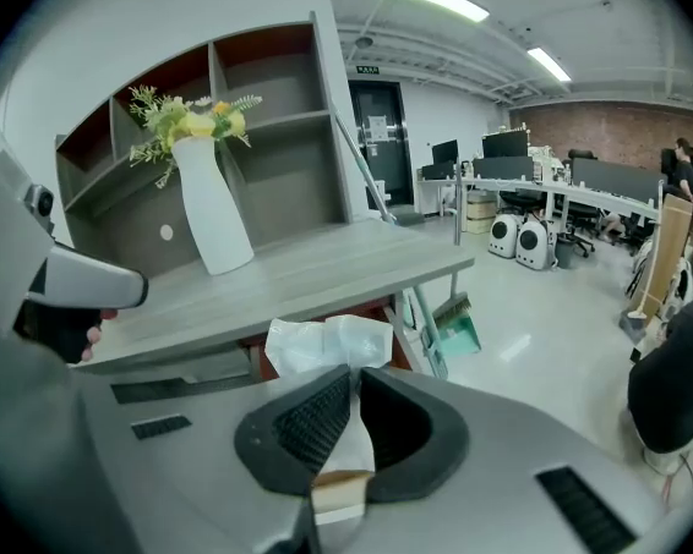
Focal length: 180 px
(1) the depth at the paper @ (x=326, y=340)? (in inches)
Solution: 4.7
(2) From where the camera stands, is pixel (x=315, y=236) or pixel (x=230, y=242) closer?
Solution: pixel (x=230, y=242)
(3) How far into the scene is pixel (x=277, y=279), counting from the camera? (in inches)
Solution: 8.8
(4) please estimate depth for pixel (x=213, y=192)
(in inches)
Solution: 10.0
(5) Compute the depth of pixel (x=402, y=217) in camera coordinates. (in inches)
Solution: 122.4
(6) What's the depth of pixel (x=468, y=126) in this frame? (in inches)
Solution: 111.7
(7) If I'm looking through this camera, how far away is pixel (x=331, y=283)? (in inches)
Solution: 7.4
